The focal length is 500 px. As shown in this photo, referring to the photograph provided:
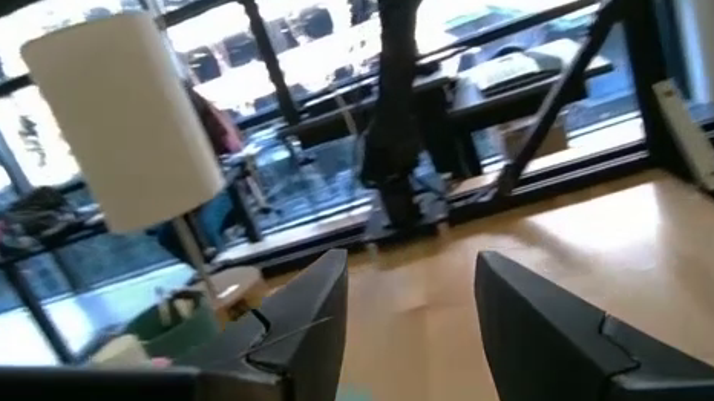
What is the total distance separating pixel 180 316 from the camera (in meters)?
0.483

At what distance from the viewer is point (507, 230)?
0.642 meters

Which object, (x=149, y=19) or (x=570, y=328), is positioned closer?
(x=570, y=328)

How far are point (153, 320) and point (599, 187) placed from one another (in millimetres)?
573

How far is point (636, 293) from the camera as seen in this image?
44.2 cm

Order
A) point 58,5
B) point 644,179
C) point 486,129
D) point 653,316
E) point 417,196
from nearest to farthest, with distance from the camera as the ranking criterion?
point 653,316 → point 644,179 → point 417,196 → point 486,129 → point 58,5

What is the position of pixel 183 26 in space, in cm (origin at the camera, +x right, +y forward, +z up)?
(-116.5, 329.9, 116.8)

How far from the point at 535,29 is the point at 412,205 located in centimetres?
299.3

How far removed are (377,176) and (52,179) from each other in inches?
146.66

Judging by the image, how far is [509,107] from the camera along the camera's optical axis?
3.548 feet

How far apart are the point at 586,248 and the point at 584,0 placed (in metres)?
3.225

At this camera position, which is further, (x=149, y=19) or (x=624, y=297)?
(x=149, y=19)

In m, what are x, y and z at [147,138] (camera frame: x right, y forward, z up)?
(-0.251, 0.597, 0.075)

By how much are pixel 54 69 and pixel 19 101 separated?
11.963 ft

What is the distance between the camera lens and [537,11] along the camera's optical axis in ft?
10.600

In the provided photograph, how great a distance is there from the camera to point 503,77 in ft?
3.883

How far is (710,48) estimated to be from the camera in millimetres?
3009

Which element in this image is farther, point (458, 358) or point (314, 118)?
point (314, 118)

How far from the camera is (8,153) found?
3.643 meters

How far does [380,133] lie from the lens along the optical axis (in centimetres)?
67.7

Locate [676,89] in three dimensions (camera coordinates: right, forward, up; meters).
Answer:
(0.401, 0.606, 0.139)

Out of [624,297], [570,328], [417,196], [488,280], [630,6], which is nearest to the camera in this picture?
[570,328]

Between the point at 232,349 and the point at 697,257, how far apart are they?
0.517 metres
